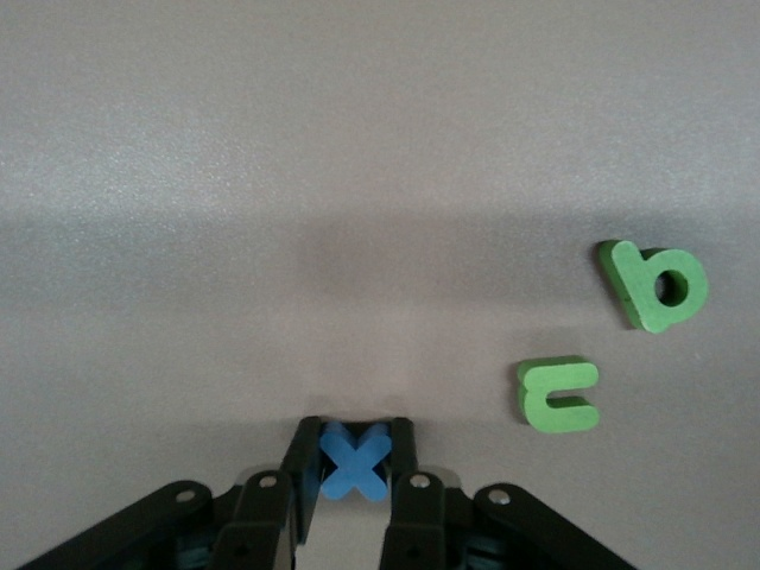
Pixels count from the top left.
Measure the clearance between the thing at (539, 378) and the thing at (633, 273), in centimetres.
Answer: 1.8
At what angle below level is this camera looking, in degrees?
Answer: 82
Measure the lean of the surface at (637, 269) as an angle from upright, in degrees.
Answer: 88
